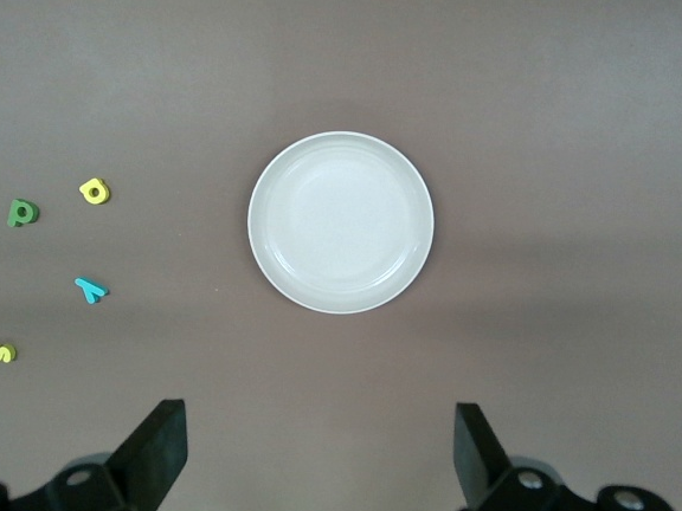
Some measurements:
> How far from the spot at pixel column 468, row 285 is the spot at pixel column 443, row 188 (inches)? Reply in plain English.
That's roughly 4.6 in.
> Please estimate how far the spot at pixel column 494, row 403 lies from the spot at pixel column 34, row 149. [inches] Reply in plain English.
My estimate is 23.7 in.
> Please report the distance between the lens and the spot at pixel column 468, row 285. [inches] Reply in plain English.
Close to 20.7 in.
> Length of the straight line joining the spot at pixel column 130, row 5 and the spot at pixel column 674, row 332 (inches)? Reply in plain English.
I get 27.9 in.
